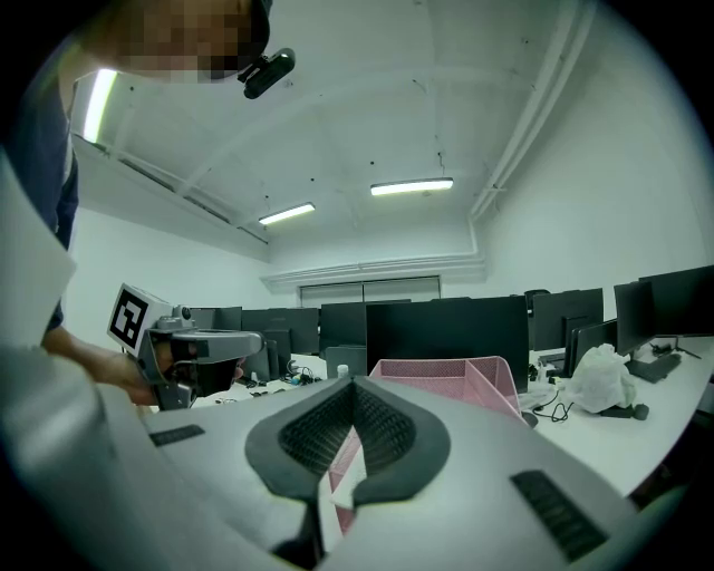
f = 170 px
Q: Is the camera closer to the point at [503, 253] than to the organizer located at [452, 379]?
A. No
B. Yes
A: A
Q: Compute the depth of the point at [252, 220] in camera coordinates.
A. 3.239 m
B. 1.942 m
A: A
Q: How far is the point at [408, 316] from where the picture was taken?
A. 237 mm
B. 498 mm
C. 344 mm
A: B
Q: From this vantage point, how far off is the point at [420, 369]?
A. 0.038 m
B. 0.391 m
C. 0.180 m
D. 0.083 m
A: B
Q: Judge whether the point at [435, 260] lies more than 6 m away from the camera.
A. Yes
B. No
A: B
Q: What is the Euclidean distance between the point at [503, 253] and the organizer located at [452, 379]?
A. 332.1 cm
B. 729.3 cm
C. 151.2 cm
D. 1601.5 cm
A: A
